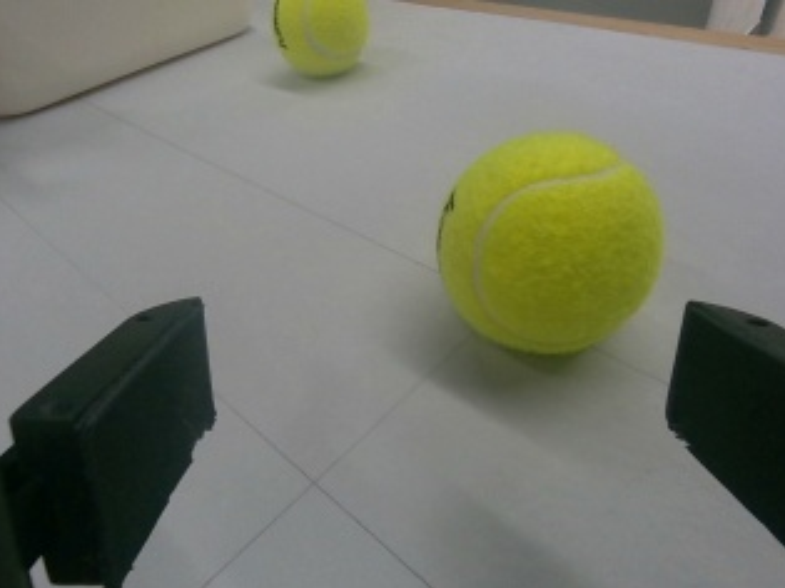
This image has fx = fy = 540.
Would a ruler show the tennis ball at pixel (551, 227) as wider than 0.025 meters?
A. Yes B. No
A
